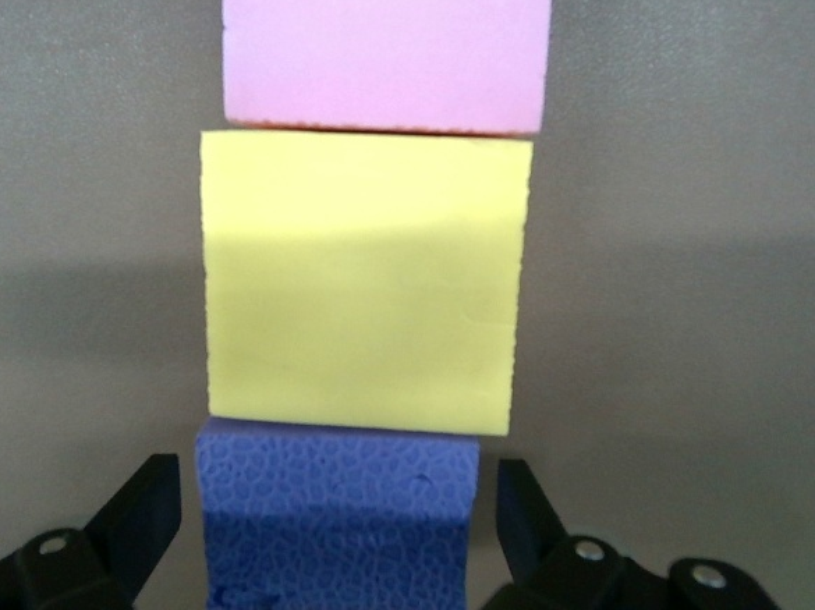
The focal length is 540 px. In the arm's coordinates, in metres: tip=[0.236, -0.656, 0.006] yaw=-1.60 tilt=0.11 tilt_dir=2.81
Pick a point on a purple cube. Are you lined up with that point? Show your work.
Purple cube: at (336, 513)
Going straight down, the gripper lands at: (339, 485)
Gap right in the image ≈ 0.003 m
Gap up in the image ≈ 0.016 m, after correcting for the viewing angle (in raw pixels, the point is below the landing spot)
Image right, in the arm's axes = (cos(yaw), sin(yaw)) = (cos(-1.60), sin(-1.60)) = (-0.029, -1.000)
Image up, in the arm's axes = (-sin(yaw), cos(yaw)) = (1.000, -0.029)
Move = gap right · image right + gap up · image up = 0.003 · (-0.029, -1.000) + 0.016 · (1.000, -0.029) = (0.016, -0.003) m
Target = tip + move = (0.236, -0.656) + (0.016, -0.003) = (0.252, -0.659) m
Length of the move = √(0.016² + (-0.003)²) = 0.016 m
Lined up (within 0.02 m)? 0.016 < 0.02, so yes
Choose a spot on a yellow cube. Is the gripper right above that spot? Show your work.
Yellow cube: at (367, 283)
Going straight down, the gripper lands at: (339, 485)
Gap right in the image ≈ 0.011 m
Gap up in the image ≈ 0.070 m
Image right, in the arm's axes = (cos(yaw), sin(yaw)) = (cos(-1.60), sin(-1.60)) = (-0.029, -1.000)
Image up, in the arm's axes = (-sin(yaw), cos(yaw)) = (1.000, -0.029)
Move = gap right · image right + gap up · image up = 0.011 · (-0.029, -1.000) + 0.070 · (1.000, -0.029) = (0.070, -0.013) m
Target = tip + move = (0.236, -0.656) + (0.070, -0.013) = (0.306, -0.669) m
Length of the move = √(0.070² + (-0.013)²) = 0.071 m
Lined up (within 0.02 m)? 0.071 ≥ 0.02, so no
